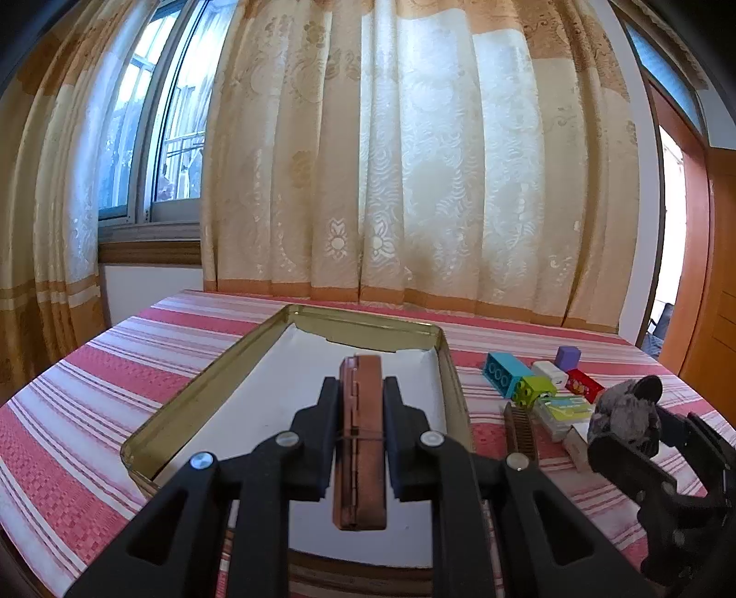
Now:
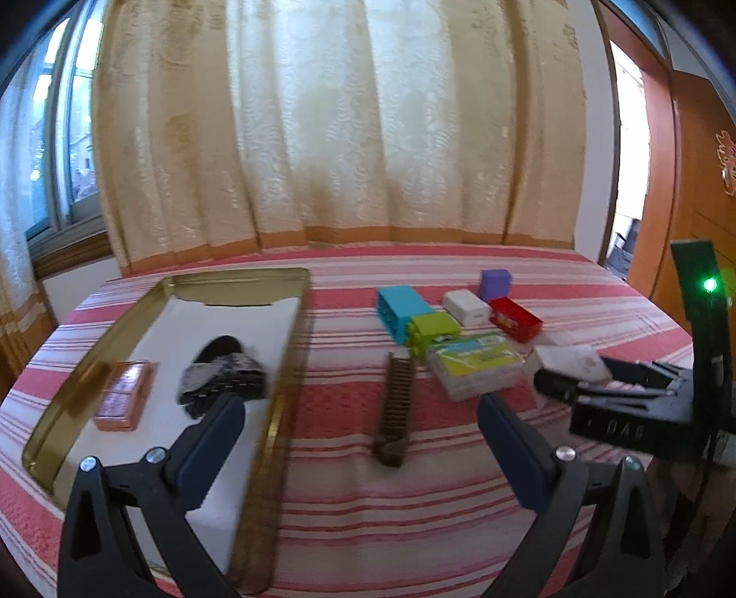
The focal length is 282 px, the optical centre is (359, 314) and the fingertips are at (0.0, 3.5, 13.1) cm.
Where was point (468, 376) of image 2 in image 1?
[568, 421]
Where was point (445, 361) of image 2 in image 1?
[552, 411]
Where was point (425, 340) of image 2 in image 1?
[533, 395]
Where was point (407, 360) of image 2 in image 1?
[521, 409]
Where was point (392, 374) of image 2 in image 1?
[513, 418]
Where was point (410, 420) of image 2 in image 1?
[535, 449]
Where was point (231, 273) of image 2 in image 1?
[358, 316]
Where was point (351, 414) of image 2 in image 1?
[488, 446]
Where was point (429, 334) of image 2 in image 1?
[537, 390]
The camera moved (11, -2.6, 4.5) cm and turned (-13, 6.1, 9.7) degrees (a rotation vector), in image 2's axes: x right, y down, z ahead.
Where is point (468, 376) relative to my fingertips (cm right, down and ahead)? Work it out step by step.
Match in image 1: (568, 421)
Lens distortion: too large to triangulate
Estimated depth ~ 19.6 cm
Right of the camera ~ 8.1 cm
Down from the camera ~ 4.6 cm
From the fingertips = (right, down, depth) - fingertips = (8.1, 4.6, 19.6) - (0.0, 3.5, 13.1) = (8.1, 1.1, 6.5) cm
Between the fingers? no
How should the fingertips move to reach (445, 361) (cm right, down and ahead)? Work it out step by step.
Match in image 1: (552, 411)
Lens distortion: too large to triangulate
Estimated depth ~ 21.0 cm
Right of the camera ~ 6.7 cm
Down from the camera ~ 3.7 cm
From the fingertips = (right, down, depth) - fingertips = (6.7, 3.7, 21.0) - (0.0, 3.5, 13.1) = (6.7, 0.2, 7.9) cm
Between the fingers? no
